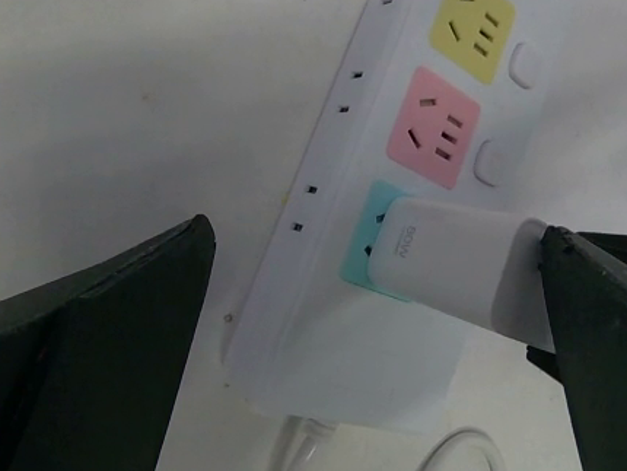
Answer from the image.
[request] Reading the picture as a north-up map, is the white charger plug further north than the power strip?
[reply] No.
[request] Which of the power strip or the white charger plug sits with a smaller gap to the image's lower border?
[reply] The white charger plug.
